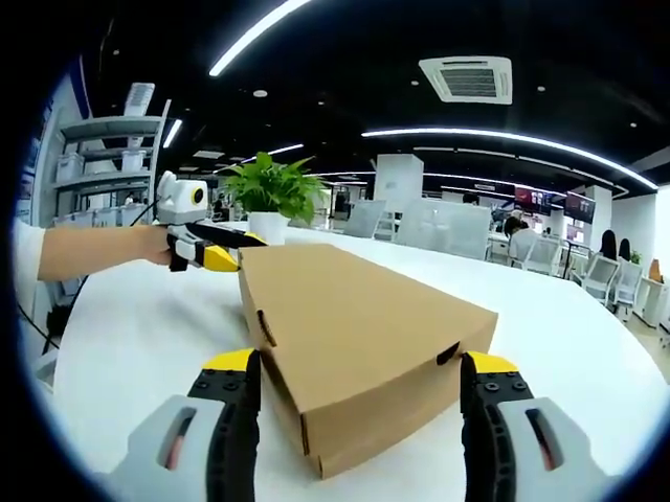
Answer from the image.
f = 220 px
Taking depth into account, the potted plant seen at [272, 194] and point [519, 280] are 85.2 centimeters apart.
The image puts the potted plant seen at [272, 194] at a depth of 65.8 centimeters.
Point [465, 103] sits 228.2 centimeters from the camera.
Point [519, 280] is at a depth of 56.4 centimeters.
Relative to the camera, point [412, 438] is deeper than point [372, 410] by 4.2 centimeters.
